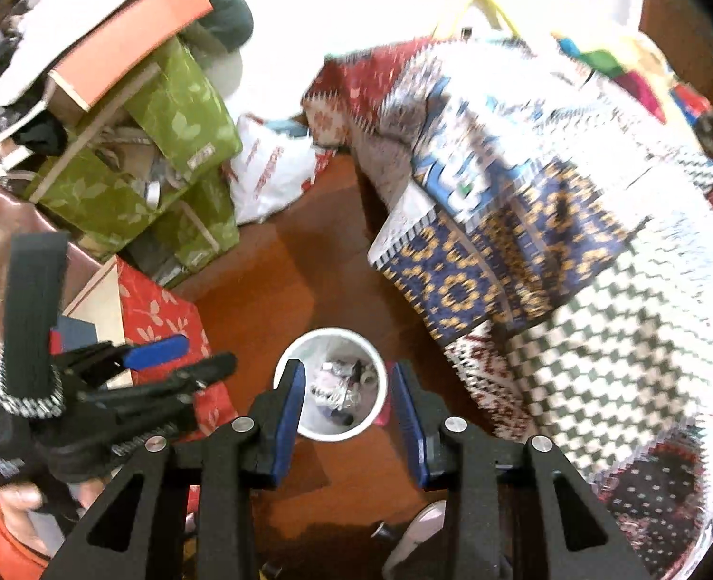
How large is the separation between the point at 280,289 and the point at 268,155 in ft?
1.223

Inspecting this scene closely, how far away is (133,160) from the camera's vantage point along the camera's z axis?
0.399 meters

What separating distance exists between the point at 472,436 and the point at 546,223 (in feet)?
0.779

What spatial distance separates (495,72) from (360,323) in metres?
0.576

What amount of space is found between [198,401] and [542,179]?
66.2 cm

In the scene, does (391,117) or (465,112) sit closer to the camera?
(465,112)

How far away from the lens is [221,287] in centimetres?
78.2

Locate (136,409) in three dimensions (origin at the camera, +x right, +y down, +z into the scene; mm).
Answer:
(-99, 54, 97)

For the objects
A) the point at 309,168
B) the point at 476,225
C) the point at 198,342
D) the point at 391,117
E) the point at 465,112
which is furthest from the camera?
the point at 309,168

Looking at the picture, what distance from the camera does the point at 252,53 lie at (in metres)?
0.660

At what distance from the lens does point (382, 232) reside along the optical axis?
320mm

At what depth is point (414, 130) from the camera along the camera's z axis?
0.297 meters

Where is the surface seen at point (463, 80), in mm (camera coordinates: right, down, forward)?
(112, -215, 230)

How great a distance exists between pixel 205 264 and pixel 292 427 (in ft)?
2.814

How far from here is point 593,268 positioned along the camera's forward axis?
19.6cm

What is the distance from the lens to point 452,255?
0.294 m

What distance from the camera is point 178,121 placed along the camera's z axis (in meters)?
0.385

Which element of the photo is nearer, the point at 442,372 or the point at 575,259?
the point at 575,259

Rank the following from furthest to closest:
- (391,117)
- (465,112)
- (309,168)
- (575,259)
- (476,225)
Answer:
(309,168) → (391,117) → (476,225) → (465,112) → (575,259)

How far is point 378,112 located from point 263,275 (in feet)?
1.864

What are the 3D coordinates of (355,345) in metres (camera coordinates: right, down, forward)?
(-0.002, 0.096, 0.503)

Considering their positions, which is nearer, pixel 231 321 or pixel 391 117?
pixel 391 117

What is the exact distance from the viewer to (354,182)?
85.6 cm
